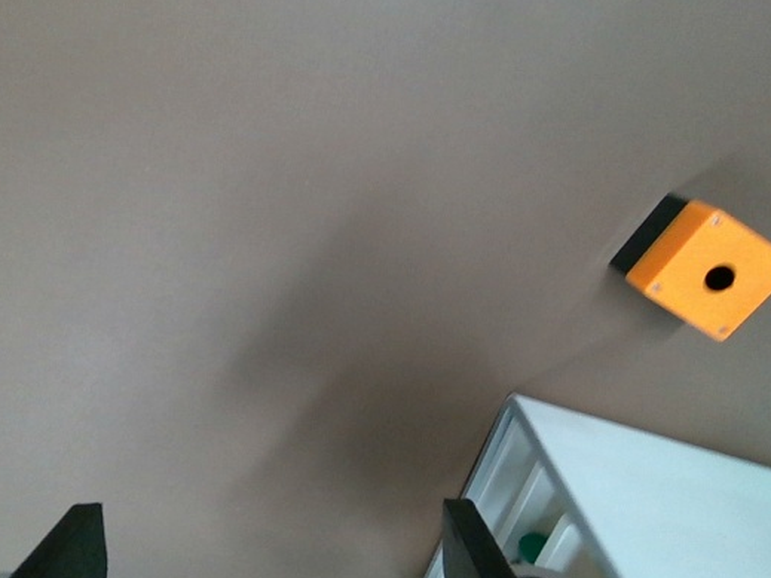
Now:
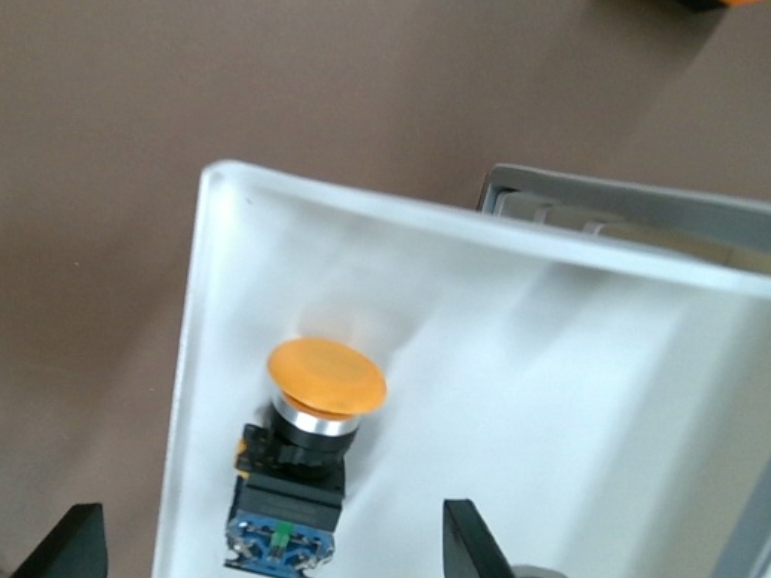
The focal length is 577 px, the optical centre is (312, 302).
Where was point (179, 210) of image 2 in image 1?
[275, 397]
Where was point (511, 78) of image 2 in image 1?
[533, 337]
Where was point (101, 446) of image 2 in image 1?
[195, 541]
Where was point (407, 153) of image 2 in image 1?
[449, 377]
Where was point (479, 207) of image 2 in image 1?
[497, 417]
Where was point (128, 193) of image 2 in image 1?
[239, 383]
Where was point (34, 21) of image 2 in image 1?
[187, 268]
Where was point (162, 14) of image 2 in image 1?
[281, 273]
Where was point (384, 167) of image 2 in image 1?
[430, 384]
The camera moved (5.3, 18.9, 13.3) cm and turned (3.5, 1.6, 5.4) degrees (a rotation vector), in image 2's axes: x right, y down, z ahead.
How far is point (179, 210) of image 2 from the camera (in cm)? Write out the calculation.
Match in image 1: (275, 397)
Lens distortion: small
With the camera's turn undone = (275, 397) rotated by (-3.5, -1.6, -5.4) degrees = (269, 438)
Disparity in y = 438 - 210 = 228 px
Pixels from centre = 438 - 302 = 136 px
Depth = (focal length · move down - pixels from centre · move ahead) / disparity = (577 · 18.9 - 136 · 13.3) / 228 = (10905.3 - 1808.8) / 228 = 9096.5 / 228 = 39.9 cm
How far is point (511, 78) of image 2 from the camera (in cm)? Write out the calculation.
Match in image 1: (533, 337)
Lens distortion: small
With the camera's turn undone = (533, 337) rotated by (-3.5, -1.6, -5.4) degrees = (520, 352)
Disparity in y = 352 - 78 = 274 px
Pixels from centre = 352 - 302 = 50 px
Depth = (focal length · move down - pixels from centre · move ahead) / disparity = (577 · 18.9 - 50 · 13.3) / 274 = (10905.3 - 665) / 274 = 10240.3 / 274 = 37.4 cm
